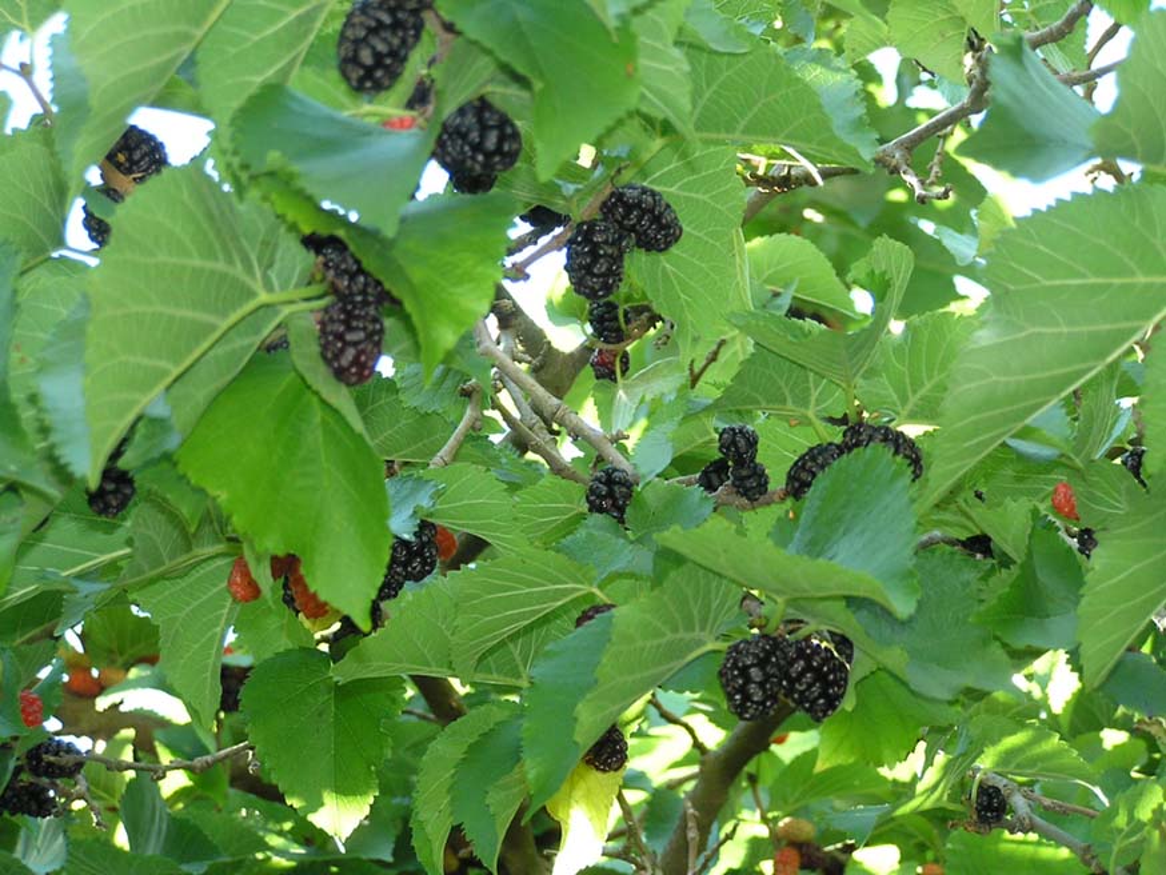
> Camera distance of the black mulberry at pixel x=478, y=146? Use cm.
52.4 cm
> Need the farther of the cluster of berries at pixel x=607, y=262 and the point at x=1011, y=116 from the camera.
The cluster of berries at pixel x=607, y=262
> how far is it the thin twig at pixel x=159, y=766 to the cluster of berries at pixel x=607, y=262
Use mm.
292 mm
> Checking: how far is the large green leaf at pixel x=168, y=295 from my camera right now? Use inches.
19.8 in
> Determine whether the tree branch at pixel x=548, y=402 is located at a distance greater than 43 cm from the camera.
Yes
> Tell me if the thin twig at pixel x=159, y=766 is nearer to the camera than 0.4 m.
No
